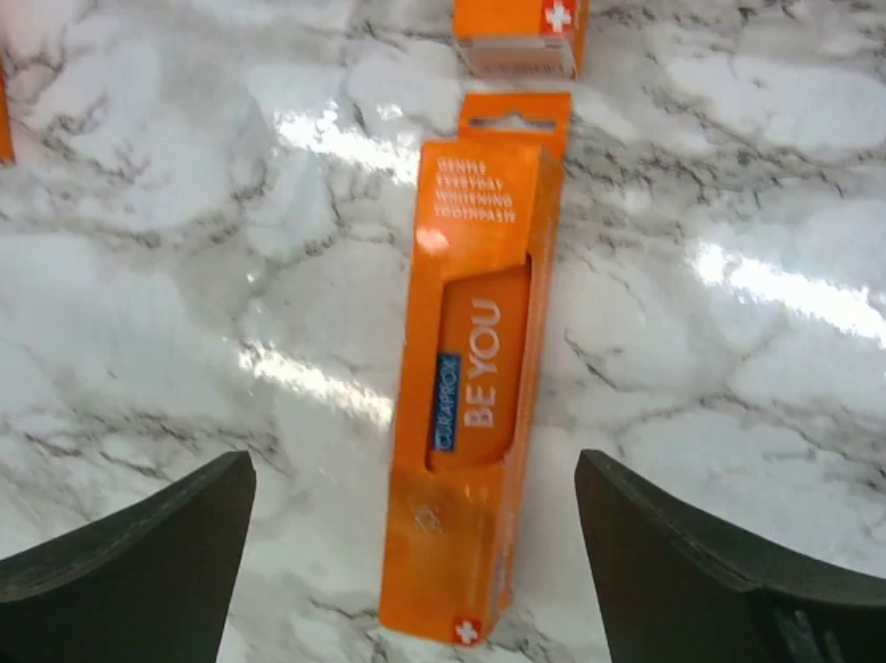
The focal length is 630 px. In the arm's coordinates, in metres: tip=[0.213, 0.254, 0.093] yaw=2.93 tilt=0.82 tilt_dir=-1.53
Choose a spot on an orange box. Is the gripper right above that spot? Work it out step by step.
Orange box: pixel (490, 183)
Where the gripper would land: (455, 435)
Error right in the image ~ 0.011 m
Error up in the image ~ 0.076 m
Image right, in the arm's axes = (cos(yaw), sin(yaw)) = (cos(2.93), sin(2.93)) = (-0.978, 0.210)
Image up, in the arm's axes = (-sin(yaw), cos(yaw)) = (-0.210, -0.978)
Move = error right * image right + error up * image up = 0.011 * (-0.978, 0.210) + 0.076 * (-0.210, -0.978) = (-0.027, -0.072) m
New position = tip + move = (0.213, 0.254) + (-0.027, -0.072) = (0.186, 0.182) m
Length of the move = sqrt((-0.027)**2 + (-0.072)**2) = 0.077 m
Lined up (within 0.02 m)? 0.077 >= 0.02, so no
